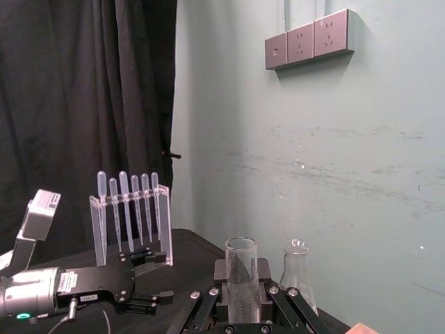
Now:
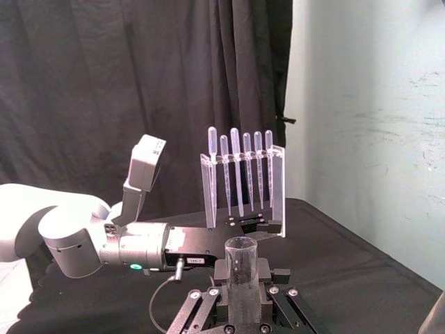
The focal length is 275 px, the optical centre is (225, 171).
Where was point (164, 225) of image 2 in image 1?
[55, 269]
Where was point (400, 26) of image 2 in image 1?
[255, 89]
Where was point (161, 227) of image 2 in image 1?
[52, 272]
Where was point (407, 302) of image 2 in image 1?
hidden
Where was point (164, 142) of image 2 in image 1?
[58, 195]
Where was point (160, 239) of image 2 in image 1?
[51, 283]
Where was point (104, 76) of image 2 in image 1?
out of view
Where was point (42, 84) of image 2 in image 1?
out of view
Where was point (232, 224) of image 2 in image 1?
[123, 259]
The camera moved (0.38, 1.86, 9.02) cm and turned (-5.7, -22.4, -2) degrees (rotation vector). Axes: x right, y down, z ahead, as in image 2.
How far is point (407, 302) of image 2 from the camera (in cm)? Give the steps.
In image 1: hidden, so can't triangulate
Depth ≈ 37.9 cm
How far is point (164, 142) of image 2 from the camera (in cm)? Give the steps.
In image 1: (58, 195)
Lens distortion: small
Corrected for the turn = (58, 195) rotated by (5.7, 22.4, 2) degrees = (182, 163)
Disparity in y = 163 − 142 = 21 px
Pixels from centre = 163 − 171 = -8 px
Depth = (focal length × move down − pixels from centre × move ahead) / disparity = (275 × 1.86 − (-8) × 9.02) / 21 = (511.5 − (-72.16)) / 21 = 583.66 / 21 = 27.8 cm
